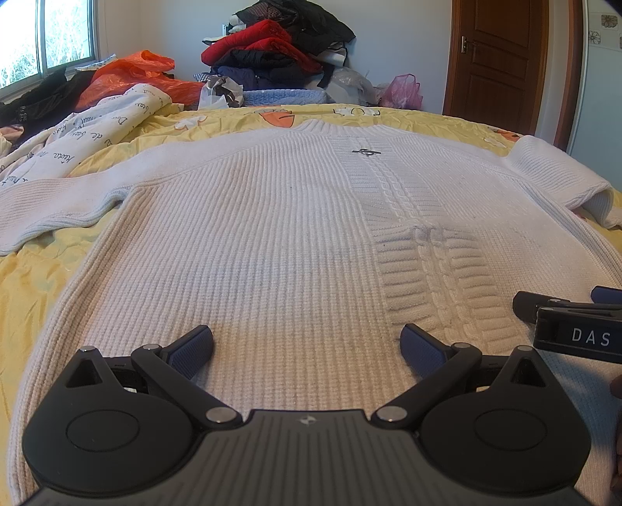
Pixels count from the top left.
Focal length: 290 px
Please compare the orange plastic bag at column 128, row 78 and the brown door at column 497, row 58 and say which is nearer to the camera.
The orange plastic bag.

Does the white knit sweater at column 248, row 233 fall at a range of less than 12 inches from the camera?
Yes

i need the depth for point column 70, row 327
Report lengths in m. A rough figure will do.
Close to 0.12 meters.

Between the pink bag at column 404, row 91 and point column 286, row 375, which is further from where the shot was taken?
The farther one is the pink bag at column 404, row 91.

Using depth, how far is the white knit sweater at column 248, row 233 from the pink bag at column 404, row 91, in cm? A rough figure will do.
It's about 197 centimeters.

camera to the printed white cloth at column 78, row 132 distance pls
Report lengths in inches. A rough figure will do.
14 inches or so.

